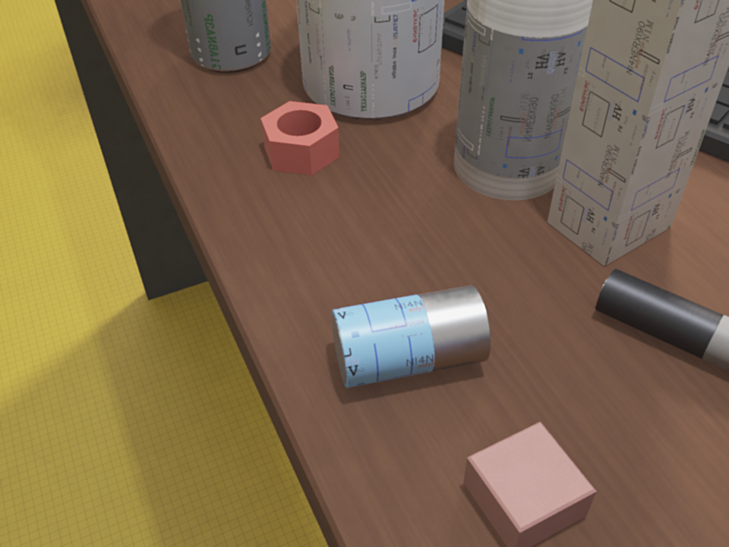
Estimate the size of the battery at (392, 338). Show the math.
Physical size ~ 6.3 cm
Endpoints: (336, 349), (487, 320)
Size in pixels = sqrt((487 - 336)**2 + (349 - 320)**2) = 154 px
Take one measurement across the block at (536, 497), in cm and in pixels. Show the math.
Physical size ~ 3.7 cm
Endpoints: (499, 442), (559, 530)
Size in pixels = sqrt((559 - 499)**2 + (530 - 442)**2) = 107 px
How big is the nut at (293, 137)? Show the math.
Physical size ~ 4.1 cm
Endpoints: (263, 139), (338, 136)
Size in pixels = sqrt((338 - 263)**2 + (139 - 136)**2) = 75 px
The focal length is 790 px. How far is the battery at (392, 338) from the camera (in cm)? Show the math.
Distance = focal length * physical size / size in pixels = 790 * 6.3 / 154 = 32.3 cm
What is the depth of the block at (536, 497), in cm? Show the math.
Distance = focal length * physical size / size in pixels = 790 * 3.7 / 107 = 27.3 cm
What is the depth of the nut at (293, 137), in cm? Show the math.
Distance = focal length * physical size / size in pixels = 790 * 4.1 / 75 = 43.2 cm
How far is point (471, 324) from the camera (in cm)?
32.1
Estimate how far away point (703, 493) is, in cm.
30.0
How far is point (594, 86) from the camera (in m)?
0.339
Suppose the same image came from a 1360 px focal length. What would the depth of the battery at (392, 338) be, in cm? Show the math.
Distance = focal length * physical size / size in pixels = 1360 * 6.3 / 154 = 55.6 cm
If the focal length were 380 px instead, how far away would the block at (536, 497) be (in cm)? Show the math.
Distance = focal length * physical size / size in pixels = 380 * 3.7 / 107 = 13.1 cm
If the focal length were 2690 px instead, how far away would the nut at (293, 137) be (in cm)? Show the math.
Distance = focal length * physical size / size in pixels = 2690 * 4.1 / 75 = 147.1 cm
